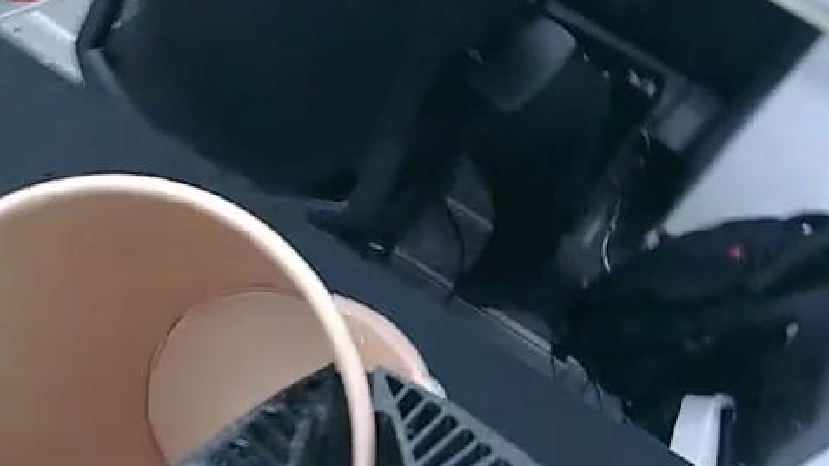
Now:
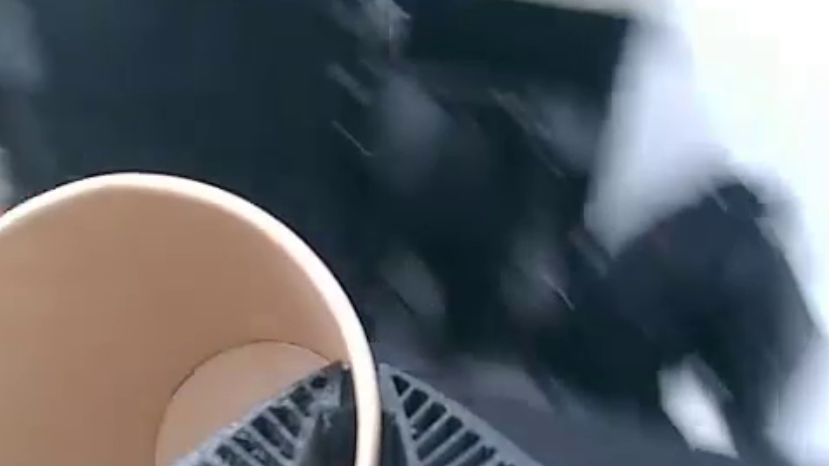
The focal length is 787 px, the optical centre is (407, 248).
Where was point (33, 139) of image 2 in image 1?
out of view
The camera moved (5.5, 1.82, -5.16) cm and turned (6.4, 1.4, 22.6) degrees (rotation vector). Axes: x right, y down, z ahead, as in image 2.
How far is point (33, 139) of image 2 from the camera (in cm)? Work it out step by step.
Match in image 1: out of view, so can't triangulate
Depth by eye ≈ 82.3 cm
